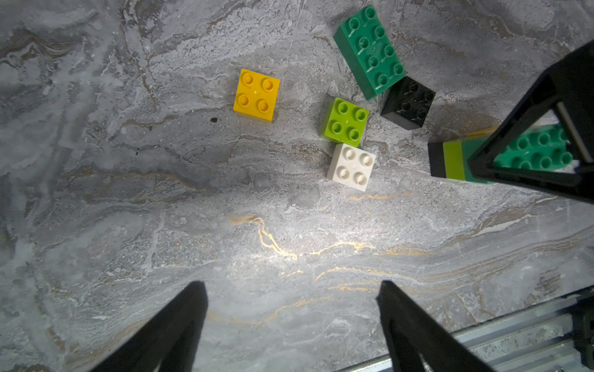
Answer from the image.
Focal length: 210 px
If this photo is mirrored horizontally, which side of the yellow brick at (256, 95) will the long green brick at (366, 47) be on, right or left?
left
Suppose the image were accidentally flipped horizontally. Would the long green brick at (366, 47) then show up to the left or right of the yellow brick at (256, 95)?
left
